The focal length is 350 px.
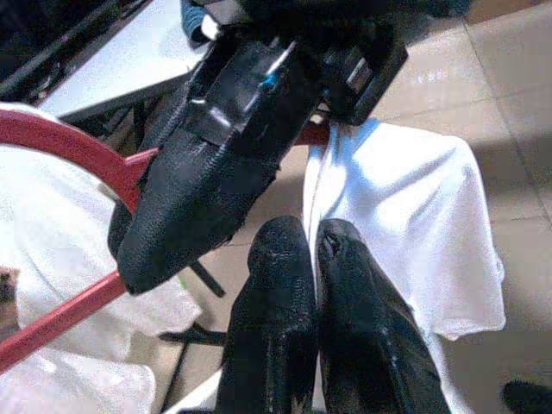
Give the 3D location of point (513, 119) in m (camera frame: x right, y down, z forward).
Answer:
(0.612, -0.230, 0.905)

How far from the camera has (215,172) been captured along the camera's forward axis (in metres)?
0.086

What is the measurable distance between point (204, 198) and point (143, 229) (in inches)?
0.66

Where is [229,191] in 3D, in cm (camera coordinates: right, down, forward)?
(-1.2, -0.4, 8.9)

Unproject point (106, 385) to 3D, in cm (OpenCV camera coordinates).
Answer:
(-27.7, 28.8, 56.5)

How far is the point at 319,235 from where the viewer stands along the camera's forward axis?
87 mm

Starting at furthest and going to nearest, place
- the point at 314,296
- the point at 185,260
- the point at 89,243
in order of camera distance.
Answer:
the point at 89,243 → the point at 185,260 → the point at 314,296

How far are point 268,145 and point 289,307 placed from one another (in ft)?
0.154

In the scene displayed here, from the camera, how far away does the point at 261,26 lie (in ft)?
0.313

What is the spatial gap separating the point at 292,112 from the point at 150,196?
4.3 cm

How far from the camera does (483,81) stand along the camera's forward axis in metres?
0.999

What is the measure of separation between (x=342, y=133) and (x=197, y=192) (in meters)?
0.060

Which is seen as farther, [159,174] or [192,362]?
[192,362]

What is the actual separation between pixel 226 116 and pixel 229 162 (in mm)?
11

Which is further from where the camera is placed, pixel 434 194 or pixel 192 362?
pixel 192 362

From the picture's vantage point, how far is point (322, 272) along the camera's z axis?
7.6 centimetres

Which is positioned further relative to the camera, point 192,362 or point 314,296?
point 192,362

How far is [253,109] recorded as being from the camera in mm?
88

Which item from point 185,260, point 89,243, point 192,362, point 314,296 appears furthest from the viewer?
point 192,362

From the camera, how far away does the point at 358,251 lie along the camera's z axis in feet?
0.250

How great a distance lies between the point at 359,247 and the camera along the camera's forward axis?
77 mm

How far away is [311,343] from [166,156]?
57mm

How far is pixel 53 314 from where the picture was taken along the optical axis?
90 mm
